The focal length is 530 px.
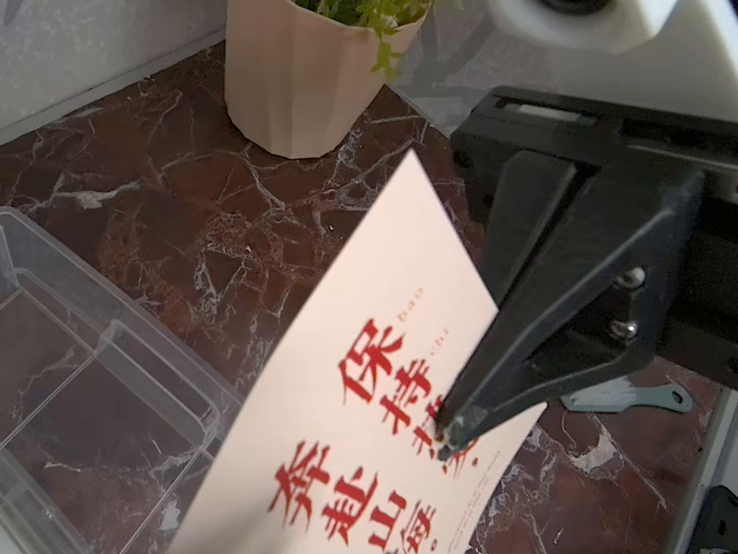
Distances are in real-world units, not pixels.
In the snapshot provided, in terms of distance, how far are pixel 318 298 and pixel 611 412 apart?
595 millimetres

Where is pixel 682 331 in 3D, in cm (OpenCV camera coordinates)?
(9.2, 1.6, 18.7)

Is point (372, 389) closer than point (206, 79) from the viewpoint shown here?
Yes

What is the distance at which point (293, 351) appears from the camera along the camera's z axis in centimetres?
10.5

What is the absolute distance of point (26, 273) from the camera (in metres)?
0.274

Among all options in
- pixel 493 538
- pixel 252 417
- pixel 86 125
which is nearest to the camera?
pixel 252 417

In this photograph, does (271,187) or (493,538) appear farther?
(271,187)

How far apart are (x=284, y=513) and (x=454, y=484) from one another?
80 millimetres

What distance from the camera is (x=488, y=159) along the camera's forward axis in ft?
0.635

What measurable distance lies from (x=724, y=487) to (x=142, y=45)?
774 mm

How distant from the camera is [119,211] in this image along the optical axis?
498mm

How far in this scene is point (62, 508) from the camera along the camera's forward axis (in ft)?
1.175

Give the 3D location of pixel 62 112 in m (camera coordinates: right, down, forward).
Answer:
(-0.333, -0.169, 0.527)

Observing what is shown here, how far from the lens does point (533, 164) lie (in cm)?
17.3

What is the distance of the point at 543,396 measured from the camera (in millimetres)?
179

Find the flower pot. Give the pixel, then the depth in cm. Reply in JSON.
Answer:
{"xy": [297, 48], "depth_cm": 48.9}

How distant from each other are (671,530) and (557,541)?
0.434 feet

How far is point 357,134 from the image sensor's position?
2.276 feet
